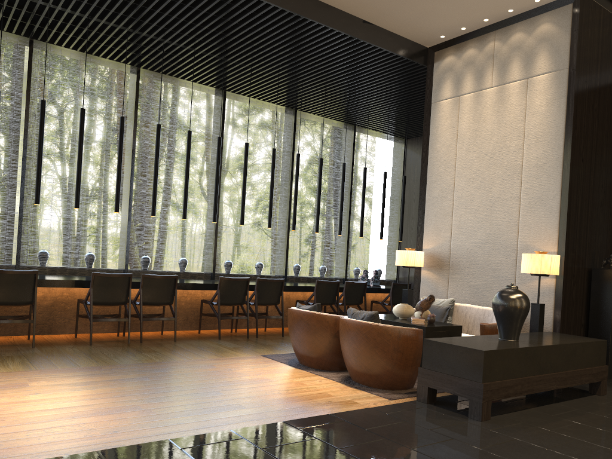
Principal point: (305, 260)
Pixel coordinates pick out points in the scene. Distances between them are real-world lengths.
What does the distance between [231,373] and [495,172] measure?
3.99 metres

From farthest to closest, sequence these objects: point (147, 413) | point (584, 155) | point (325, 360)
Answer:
point (584, 155) → point (325, 360) → point (147, 413)

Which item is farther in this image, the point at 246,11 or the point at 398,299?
the point at 398,299

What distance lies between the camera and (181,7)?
616cm

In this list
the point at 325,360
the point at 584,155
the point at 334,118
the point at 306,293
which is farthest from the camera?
the point at 334,118

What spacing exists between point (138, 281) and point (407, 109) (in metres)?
5.69

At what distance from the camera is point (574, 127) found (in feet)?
18.8

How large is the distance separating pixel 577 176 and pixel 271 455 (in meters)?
4.71

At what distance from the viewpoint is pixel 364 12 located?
21.3 feet

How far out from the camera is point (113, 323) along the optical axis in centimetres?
694

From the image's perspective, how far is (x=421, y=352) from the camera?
4735 millimetres

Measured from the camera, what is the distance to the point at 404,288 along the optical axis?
356 inches

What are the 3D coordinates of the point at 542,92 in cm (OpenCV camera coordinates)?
(269, -191, 603)

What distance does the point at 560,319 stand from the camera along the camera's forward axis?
18.7 ft

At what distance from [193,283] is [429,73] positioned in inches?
172

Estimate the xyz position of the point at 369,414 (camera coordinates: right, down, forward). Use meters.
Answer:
(0.46, 1.12, 3.87)

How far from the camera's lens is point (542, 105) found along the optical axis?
6.02 meters

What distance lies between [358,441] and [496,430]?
1090 millimetres

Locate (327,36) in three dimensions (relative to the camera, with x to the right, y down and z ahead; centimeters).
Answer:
(28, -287, 677)

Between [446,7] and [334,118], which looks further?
[334,118]

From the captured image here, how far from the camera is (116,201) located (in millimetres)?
6932

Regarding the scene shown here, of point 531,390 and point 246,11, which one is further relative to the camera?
point 246,11

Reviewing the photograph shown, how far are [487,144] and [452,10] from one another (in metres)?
1.64
